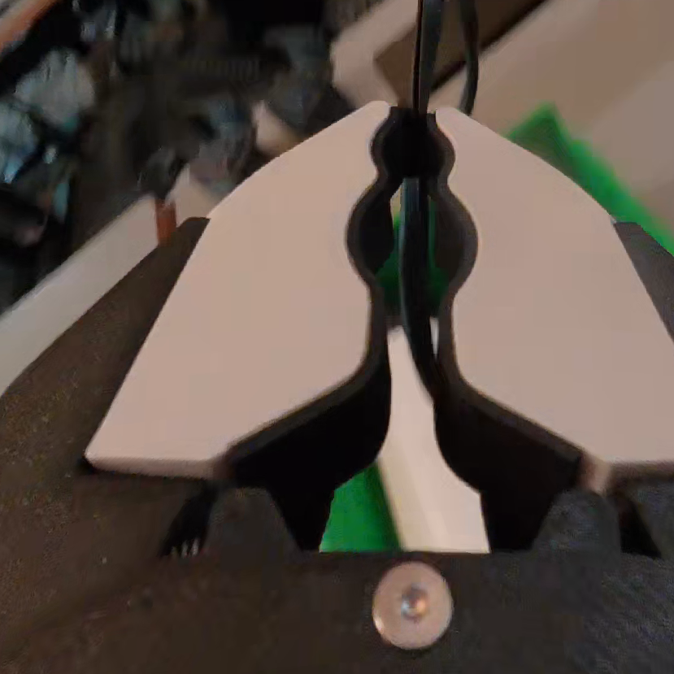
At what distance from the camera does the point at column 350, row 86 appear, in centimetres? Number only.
62.8
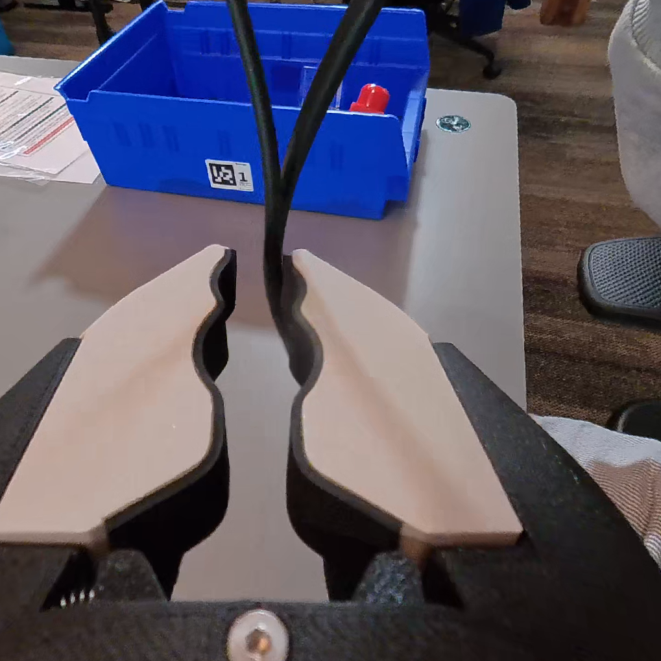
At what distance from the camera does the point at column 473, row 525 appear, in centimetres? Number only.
7.0
